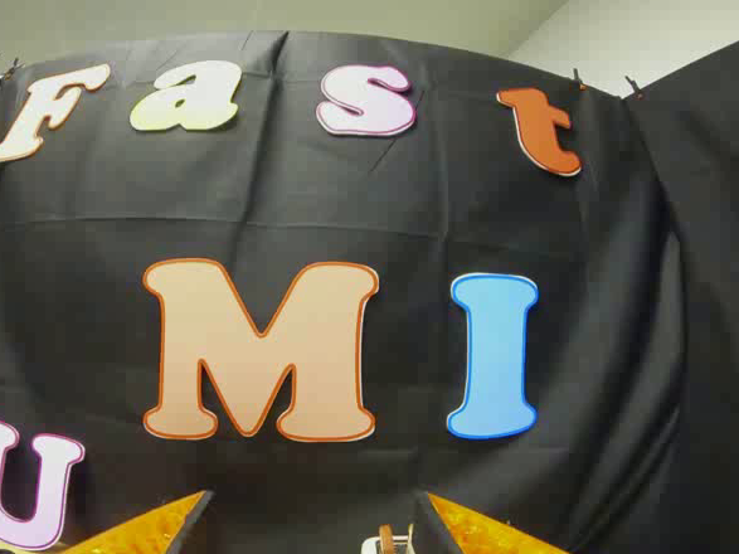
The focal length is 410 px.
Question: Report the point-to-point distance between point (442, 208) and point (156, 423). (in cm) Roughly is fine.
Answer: 66 cm

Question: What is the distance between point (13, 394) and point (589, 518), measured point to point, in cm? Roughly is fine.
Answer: 110 cm

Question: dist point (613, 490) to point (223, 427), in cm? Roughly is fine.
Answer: 73 cm

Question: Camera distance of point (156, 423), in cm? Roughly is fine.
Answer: 55 cm

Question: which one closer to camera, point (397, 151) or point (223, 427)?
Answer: Point (223, 427)

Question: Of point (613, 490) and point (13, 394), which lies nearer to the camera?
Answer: Point (13, 394)

